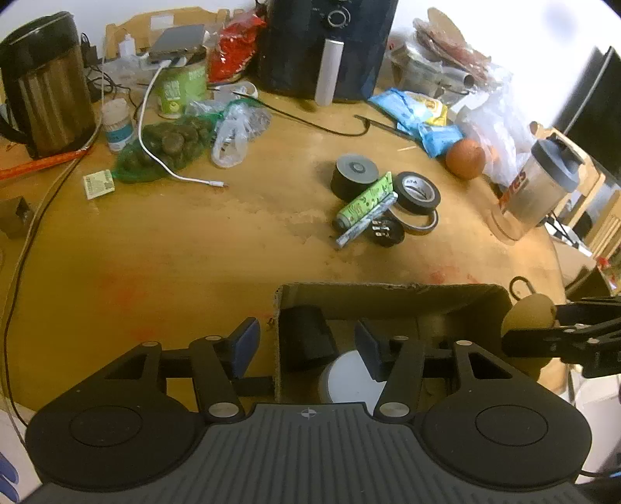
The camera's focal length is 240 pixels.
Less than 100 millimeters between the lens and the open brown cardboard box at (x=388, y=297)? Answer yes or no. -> No
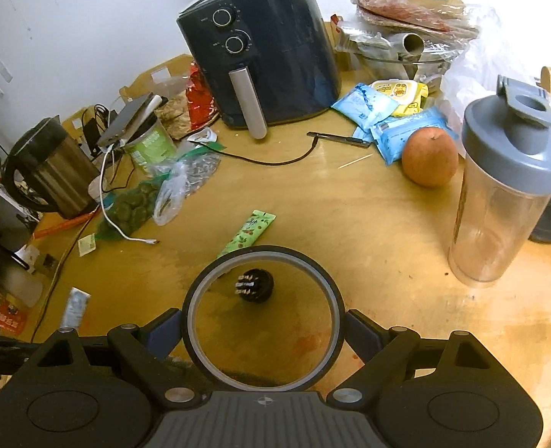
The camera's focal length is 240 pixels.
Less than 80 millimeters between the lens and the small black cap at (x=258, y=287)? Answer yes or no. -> No
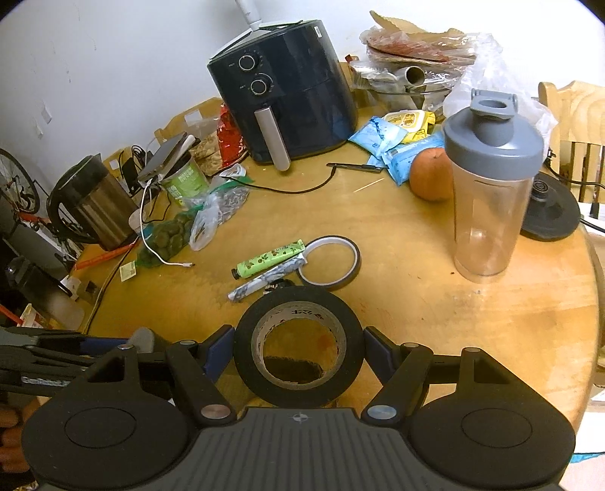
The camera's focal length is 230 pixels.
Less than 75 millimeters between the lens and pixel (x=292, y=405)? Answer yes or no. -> No
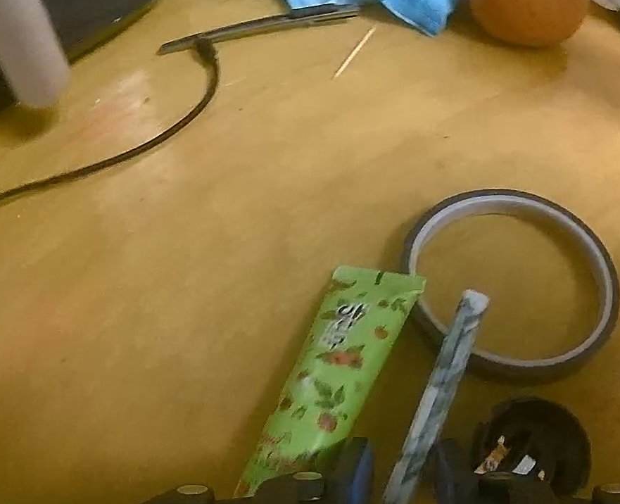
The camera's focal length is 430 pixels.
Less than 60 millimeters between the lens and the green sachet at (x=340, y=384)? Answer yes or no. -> No
